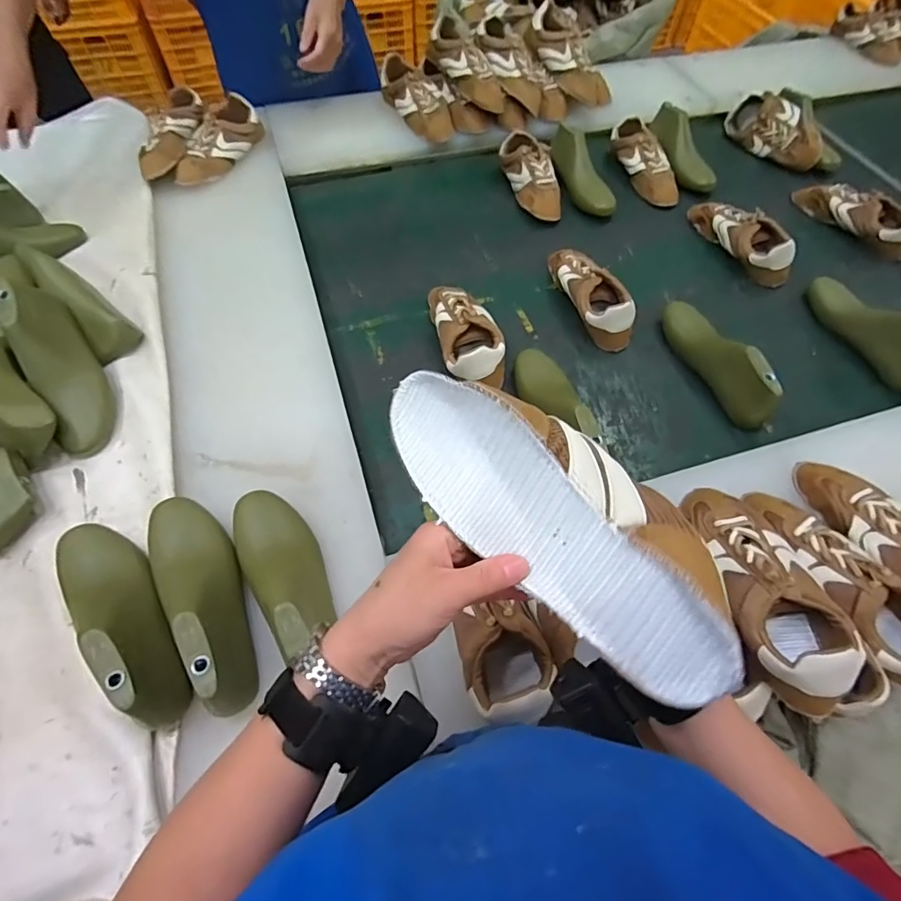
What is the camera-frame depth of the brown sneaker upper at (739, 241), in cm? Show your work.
Edges: (697, 204), (786, 280)
Real size across the view ≈ 22.3 cm
Size in the image = √((786 - 697)² + (280 - 204)²) = 117 px
Focal length ≈ 500 px
Distance from the camera = focal length · real size / size in the image = 500 · 22.3 / 117 = 95.3 cm
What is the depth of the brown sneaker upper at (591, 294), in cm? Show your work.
Edges: (561, 249), (625, 348)
Real size across the view ≈ 20.0 cm
Size in the image = √((625 - 561)² + (348 - 249)²) = 118 px
Distance from the camera = focal length · real size / size in the image = 500 · 20.0 / 118 = 84.7 cm
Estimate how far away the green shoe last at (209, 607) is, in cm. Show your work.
Edges: (173, 497), (235, 714)
Real size across the view ≈ 23.6 cm
Size in the image = √((235 - 173)² + (714 - 497)²) = 226 px
Distance from the camera = focal length · real size / size in the image = 500 · 23.6 / 226 = 52.2 cm
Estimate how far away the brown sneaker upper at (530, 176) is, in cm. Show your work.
Edges: (519, 129), (546, 223)
Real size across the view ≈ 19.8 cm
Size in the image = √((546 - 519)² + (223 - 129)²) = 98 px
Distance from the camera = focal length · real size / size in the image = 500 · 19.8 / 98 = 101.0 cm
